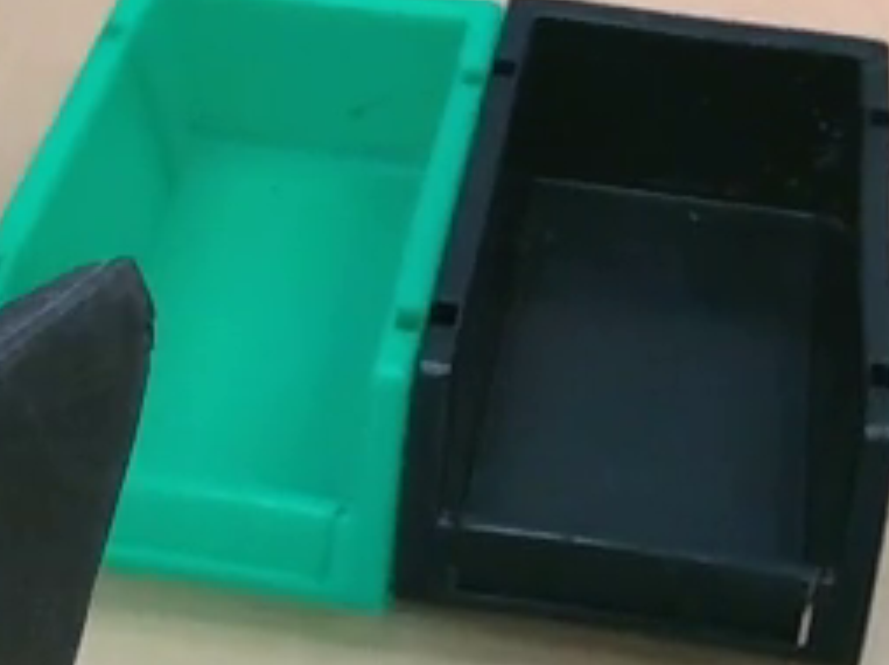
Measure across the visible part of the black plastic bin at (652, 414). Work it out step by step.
True size ≈ 17.8 cm
Edge pixels: (619, 624), (728, 22)
Size in the image = √((728 − 619)² + (624 − 22)²) = 612 px
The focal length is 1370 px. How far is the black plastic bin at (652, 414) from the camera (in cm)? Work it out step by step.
Distance from the camera = focal length × true size / size in the image = 1370 × 17.8 / 612 = 39.8 cm
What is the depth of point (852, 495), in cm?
33.5
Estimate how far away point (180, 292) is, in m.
0.444
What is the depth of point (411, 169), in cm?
47.8
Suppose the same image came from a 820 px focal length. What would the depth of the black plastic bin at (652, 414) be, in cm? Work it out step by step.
Distance from the camera = focal length × true size / size in the image = 820 × 17.8 / 612 = 23.8 cm
